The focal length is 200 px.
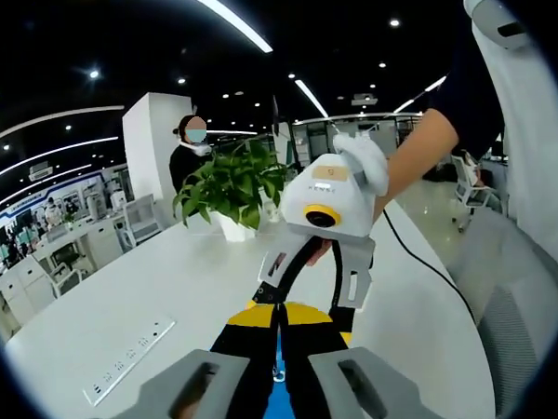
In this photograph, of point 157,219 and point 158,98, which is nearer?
point 157,219

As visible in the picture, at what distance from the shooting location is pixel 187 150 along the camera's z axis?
139.1 cm

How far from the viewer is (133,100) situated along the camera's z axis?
7.771 ft

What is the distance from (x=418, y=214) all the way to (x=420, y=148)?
3095mm

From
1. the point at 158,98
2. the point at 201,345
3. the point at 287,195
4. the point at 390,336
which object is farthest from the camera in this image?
the point at 158,98

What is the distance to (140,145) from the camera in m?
2.499

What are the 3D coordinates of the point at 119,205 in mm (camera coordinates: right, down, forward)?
(-2554, -90, 2386)

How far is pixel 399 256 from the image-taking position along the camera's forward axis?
0.414 m

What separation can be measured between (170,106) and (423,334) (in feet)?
12.285

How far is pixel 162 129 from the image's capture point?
2.546 m

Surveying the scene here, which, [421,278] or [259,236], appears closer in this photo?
[421,278]

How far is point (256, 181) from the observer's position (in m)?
0.587

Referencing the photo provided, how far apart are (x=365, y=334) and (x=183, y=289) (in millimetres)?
425

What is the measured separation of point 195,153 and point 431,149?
151.7cm

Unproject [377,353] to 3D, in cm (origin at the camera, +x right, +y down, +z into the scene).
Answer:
(14.2, 20.5, 19.9)

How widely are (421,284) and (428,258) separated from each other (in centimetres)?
10.7

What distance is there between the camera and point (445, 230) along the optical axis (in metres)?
1.912

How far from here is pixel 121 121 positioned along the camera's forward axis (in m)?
2.798

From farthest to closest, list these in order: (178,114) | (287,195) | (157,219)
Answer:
(178,114) → (157,219) → (287,195)

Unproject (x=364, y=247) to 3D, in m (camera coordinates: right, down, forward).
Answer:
(0.075, 0.033, 0.160)

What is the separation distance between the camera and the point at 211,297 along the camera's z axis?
1.289 feet

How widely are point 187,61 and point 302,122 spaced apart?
3.806 m
